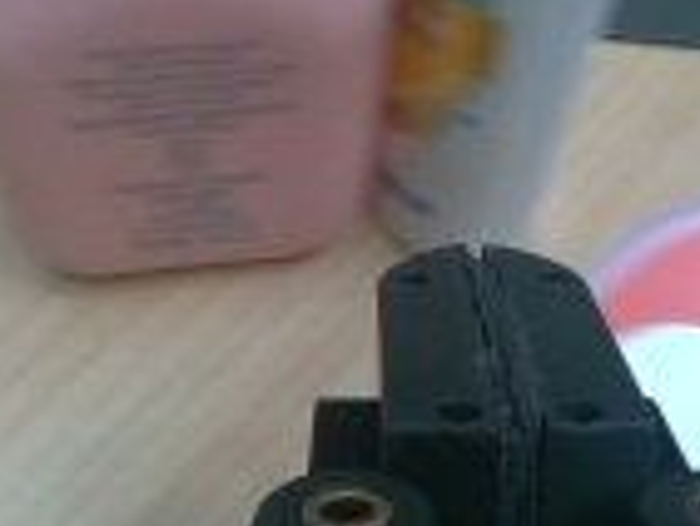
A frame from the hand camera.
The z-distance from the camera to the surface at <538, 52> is 17.0 centimeters.
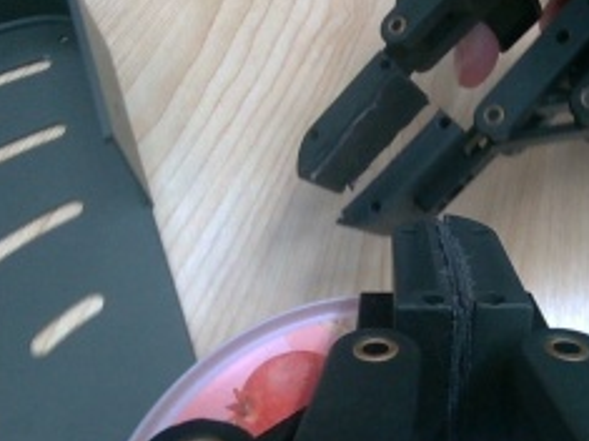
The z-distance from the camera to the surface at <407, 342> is 7.4 centimeters.
